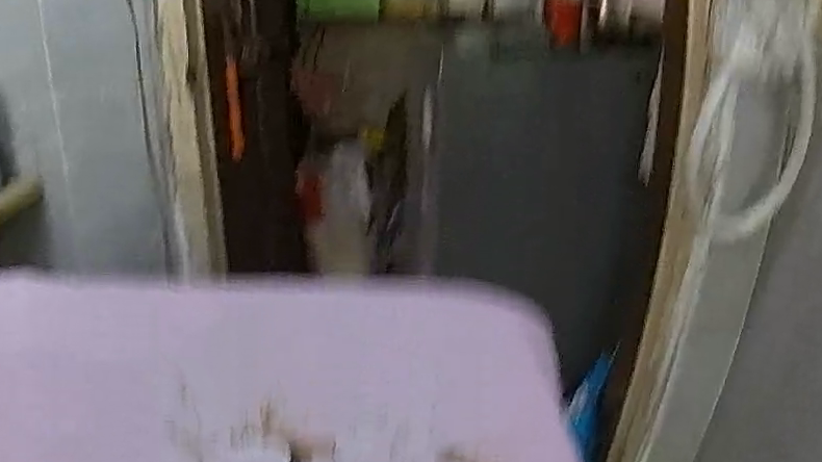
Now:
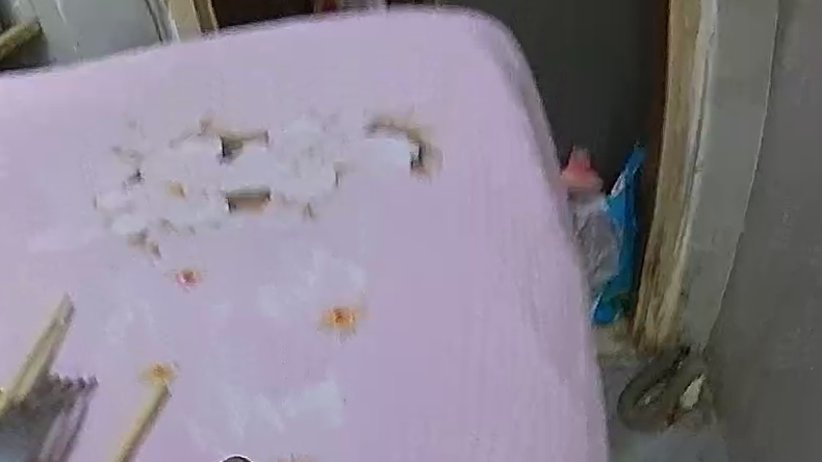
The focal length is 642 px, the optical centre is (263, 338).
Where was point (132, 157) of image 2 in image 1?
[189, 444]
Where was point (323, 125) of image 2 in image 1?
[391, 445]
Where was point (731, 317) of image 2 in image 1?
out of view
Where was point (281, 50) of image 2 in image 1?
[331, 324]
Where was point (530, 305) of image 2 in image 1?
out of view
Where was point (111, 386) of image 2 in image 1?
out of view
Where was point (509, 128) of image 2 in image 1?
out of view
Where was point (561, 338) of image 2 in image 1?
out of view
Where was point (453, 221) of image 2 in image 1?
out of view
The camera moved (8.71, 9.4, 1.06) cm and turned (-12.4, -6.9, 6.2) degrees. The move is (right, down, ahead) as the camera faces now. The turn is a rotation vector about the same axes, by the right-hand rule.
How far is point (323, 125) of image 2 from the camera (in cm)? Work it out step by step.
In image 1: (391, 445)
Lens distortion: too large to triangulate
Depth ≈ 34.8 cm
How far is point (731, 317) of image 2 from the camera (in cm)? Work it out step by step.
In image 1: out of view, so can't triangulate
Depth ≈ 85.2 cm
